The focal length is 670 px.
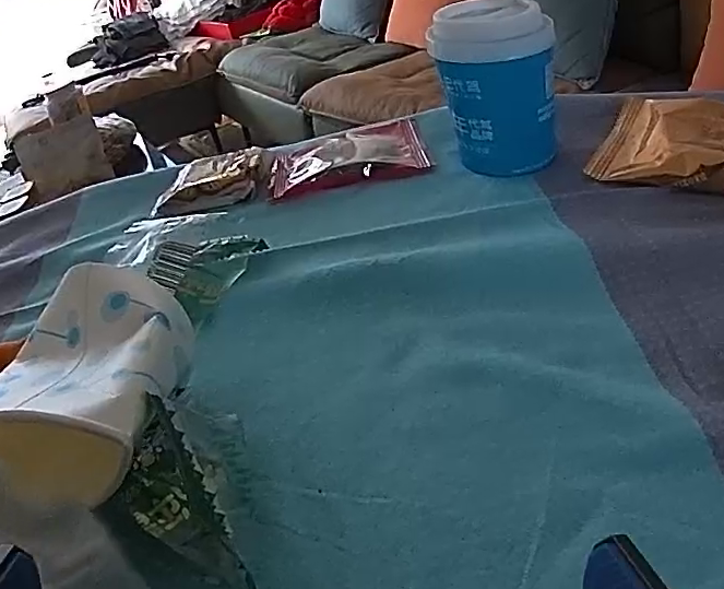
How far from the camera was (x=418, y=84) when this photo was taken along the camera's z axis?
4.856 feet

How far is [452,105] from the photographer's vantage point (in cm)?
30.6

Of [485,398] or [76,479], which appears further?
[485,398]

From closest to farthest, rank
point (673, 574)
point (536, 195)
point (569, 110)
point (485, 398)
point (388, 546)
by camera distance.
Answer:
point (673, 574), point (388, 546), point (485, 398), point (536, 195), point (569, 110)

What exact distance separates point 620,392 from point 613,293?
0.160ft

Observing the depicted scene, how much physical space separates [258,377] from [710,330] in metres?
0.150

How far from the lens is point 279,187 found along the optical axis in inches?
13.48

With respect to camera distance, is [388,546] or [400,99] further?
[400,99]

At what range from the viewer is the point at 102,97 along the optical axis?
2.203m

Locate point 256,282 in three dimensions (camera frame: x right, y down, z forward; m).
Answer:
(-0.043, -0.005, 0.269)

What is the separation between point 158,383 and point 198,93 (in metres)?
2.413

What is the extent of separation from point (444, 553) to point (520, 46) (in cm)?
21.7

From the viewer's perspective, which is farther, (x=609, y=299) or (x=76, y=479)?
(x=609, y=299)

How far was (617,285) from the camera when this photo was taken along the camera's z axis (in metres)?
0.224

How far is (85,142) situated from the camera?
43.06 inches

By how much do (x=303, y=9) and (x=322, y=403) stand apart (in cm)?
245.1

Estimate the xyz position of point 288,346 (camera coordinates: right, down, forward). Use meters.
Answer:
(-0.025, 0.018, 0.231)

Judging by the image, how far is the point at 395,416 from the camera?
193mm

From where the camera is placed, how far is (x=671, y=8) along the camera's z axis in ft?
4.058

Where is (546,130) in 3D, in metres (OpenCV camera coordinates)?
(0.088, -0.079, 0.306)

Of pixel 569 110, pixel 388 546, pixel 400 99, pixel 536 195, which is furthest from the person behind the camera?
pixel 400 99

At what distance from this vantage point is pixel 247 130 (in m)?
2.491

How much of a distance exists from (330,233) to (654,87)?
1192 mm
